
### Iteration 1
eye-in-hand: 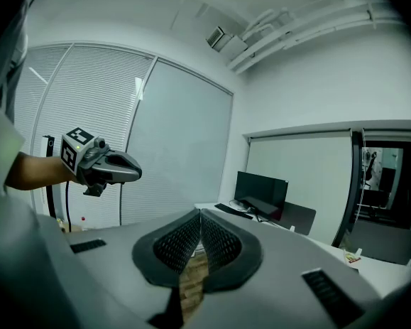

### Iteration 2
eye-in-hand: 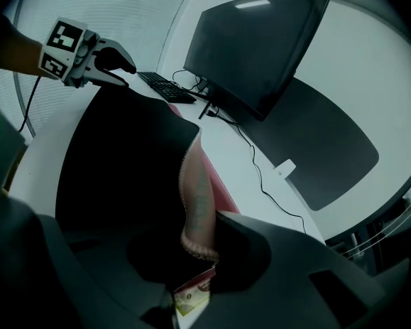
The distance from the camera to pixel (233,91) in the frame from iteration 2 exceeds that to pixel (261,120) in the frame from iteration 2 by 0.046 m.
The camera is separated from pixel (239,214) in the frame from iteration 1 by 1.068 m.
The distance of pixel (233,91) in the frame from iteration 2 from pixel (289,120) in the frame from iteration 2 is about 0.187 m.
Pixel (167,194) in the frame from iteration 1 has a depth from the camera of 1.085 m.
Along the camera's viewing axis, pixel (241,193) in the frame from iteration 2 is 0.192 m out.
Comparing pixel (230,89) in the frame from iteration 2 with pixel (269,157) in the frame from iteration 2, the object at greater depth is pixel (269,157) in the frame from iteration 2.
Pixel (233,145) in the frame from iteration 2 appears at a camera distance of 0.300 m.
